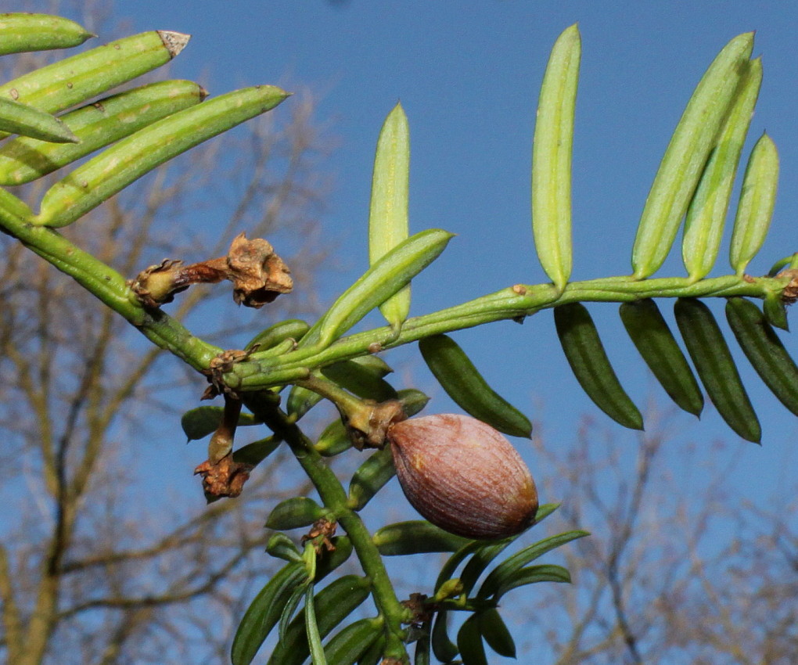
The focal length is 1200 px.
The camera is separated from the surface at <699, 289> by 13.3 centimeters.
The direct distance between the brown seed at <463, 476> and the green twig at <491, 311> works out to 1.8 centimeters.
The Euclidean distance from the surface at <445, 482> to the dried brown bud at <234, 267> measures 3.2 centimeters.
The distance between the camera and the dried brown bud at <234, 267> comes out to 12.6 centimeters.
